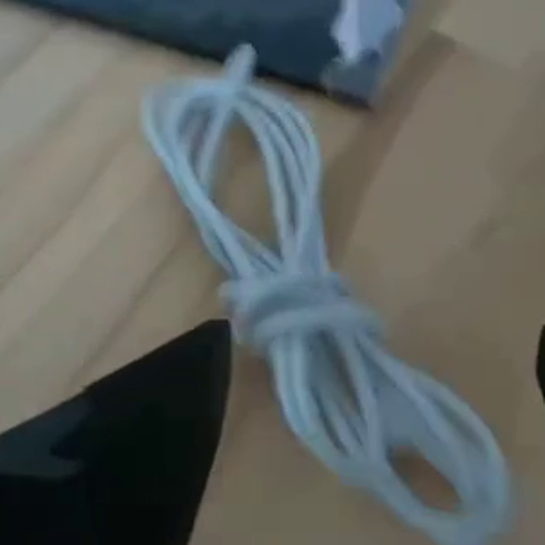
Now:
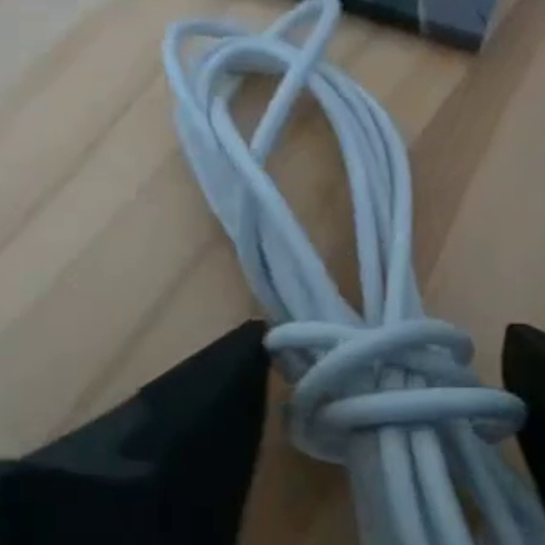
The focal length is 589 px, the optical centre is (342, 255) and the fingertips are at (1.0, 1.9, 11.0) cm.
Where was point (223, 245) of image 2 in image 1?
[191, 241]
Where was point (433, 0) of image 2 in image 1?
[335, 71]
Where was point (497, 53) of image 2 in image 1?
[383, 109]
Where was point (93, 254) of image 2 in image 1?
[86, 269]
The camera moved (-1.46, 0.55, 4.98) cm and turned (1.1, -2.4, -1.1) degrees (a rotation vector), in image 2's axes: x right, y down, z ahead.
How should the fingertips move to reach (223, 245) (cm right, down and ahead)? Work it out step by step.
In image 1: (191, 241)
Lens distortion: small
Without the rotation = (191, 241) rotated by (-1.1, 2.4, 1.1) degrees = (217, 250)
Parallax in x = 217 - 223 = -6 px, too small to triangulate
Depth by eye ≈ 11.2 cm
Right of the camera = (x - centre x) × depth / focal length = (223 - 342) × 11.2 / 589 = -2.3 cm
Down from the camera = (y - centre y) × depth / focal length = (245 - 255) × 11.2 / 589 = -0.2 cm
Offset = (right, down, depth) - fingertips = (-2.3, -0.2, 11.2) - (1.0, 1.9, 11.0) = (-3.3, -2.1, 0.2) cm
Would closing now pinch that exact spot? no
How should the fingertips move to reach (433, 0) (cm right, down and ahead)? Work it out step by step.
In image 1: (335, 71)
Lens distortion: small
Without the rotation = (335, 71) rotated by (-1.1, 2.4, 1.1) degrees = (363, 83)
Parallax in y = 83 - 0 = 83 px
Pixels from centre = 83 - 255 = -172 px
Depth = (focal length × move down - pixels from centre × move ahead) / parallax = (589 × 0.55 - (-172) × 4.98) / 83 = (323.95 - (-856.56)) / 83 = 1180.51 / 83 = 14.2 cm
Right of the camera = (x - centre x) × depth / focal length = (433 - 342) × 14.2 / 589 = 2.2 cm
Down from the camera = (y - centre y) × depth / focal length = (0 - 255) × 14.2 / 589 = -6.1 cm
Offset = (right, down, depth) - fingertips = (2.2, -6.1, 14.2) - (1.0, 1.9, 11.0) = (1.2, -8.0, 3.2) cm
Would closing now pinch that exact spot? no
